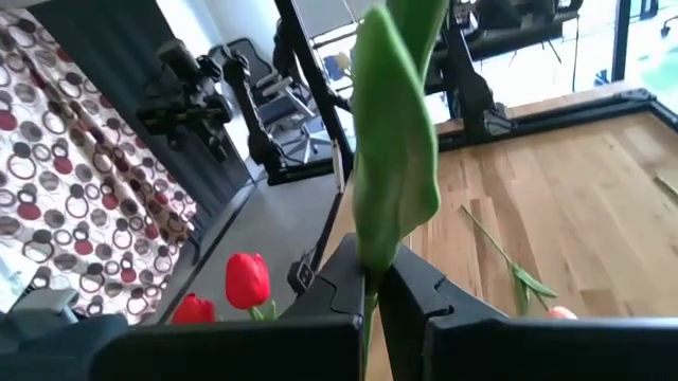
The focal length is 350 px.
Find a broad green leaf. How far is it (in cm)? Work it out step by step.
Pixel: (396, 197)
Edge pixels: (396, 29), (396, 247)
Span in pixels = 247 − 29 = 218 px
Real span ≈ 4.9 cm
Distance = focal length × real span ÷ span in pixels = 350 × 4.9 ÷ 218 = 7.9 cm
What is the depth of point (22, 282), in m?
1.66
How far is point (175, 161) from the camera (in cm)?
255.4
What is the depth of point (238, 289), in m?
0.27
